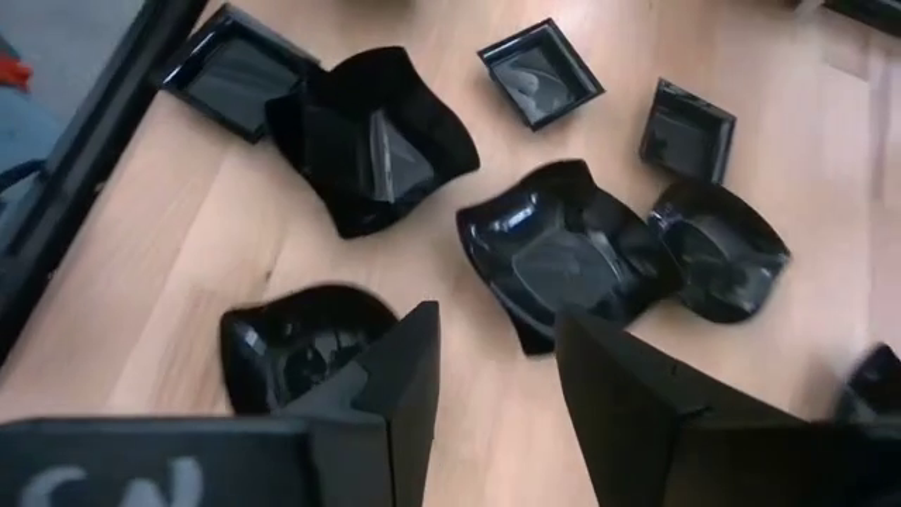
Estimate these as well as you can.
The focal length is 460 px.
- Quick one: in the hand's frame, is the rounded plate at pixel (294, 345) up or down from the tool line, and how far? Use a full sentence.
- The TCP, moving up or down in gripper coordinates to center on the rounded plate at pixel (294, 345), needs to go 7 cm down.
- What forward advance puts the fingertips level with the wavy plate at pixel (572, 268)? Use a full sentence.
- Along the tool axis, the wavy plate at pixel (572, 268) sits beyond the tool tip by 13 cm.
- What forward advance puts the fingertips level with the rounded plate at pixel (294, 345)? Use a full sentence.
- Along the tool axis, the rounded plate at pixel (294, 345) sits beyond the tool tip by 10 cm.
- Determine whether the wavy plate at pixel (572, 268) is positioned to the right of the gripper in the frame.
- yes
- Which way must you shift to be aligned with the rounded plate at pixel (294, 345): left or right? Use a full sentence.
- To line up with the rounded plate at pixel (294, 345), the gripper must shift left.
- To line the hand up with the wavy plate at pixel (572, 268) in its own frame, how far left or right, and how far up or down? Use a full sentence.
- The sideways and vertical offset from the gripper's axis to the wavy plate at pixel (572, 268) is 6 cm right and 4 cm down.
